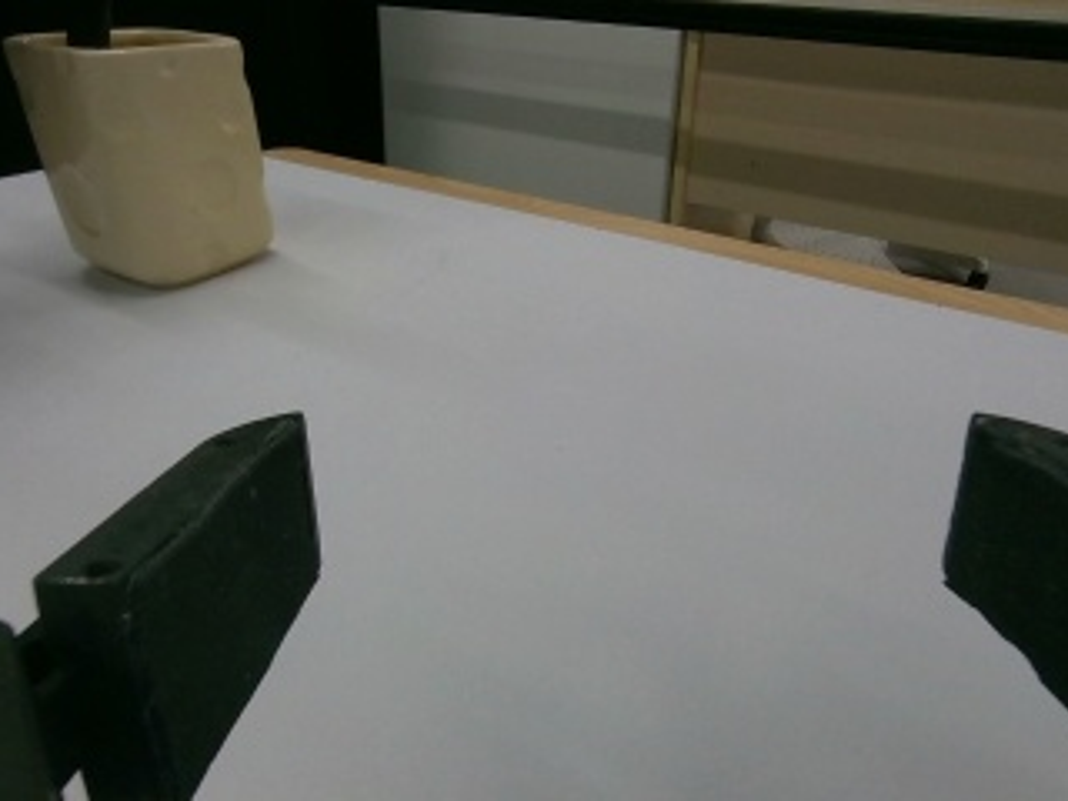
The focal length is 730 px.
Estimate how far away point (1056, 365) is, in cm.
33.0
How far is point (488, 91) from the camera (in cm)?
165.3
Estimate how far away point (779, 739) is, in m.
0.167
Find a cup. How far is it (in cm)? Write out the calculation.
Position in the image: (141, 121)
Edge pixels: (44, 172), (253, 128)
Size in the image = √((253 - 44)² + (172 - 128)²) = 214 px
Real size ≈ 10.2 cm
Distance = focal length × real size / size in the image = 730 × 10.2 / 214 = 34.8 cm
